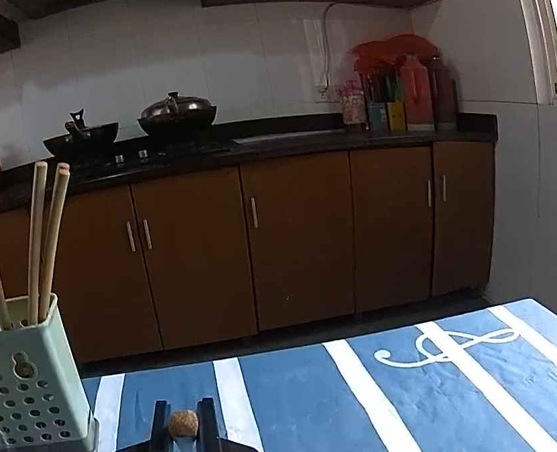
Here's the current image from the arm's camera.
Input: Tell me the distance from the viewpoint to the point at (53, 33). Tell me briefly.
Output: Close to 1.61 m.
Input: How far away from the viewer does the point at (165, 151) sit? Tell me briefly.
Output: Maybe 1.55 m.
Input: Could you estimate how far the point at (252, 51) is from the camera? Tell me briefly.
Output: About 1.87 m.
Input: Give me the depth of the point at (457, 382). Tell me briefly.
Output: About 0.38 m from the camera.
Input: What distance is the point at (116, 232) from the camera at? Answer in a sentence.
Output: I'd estimate 1.35 m.
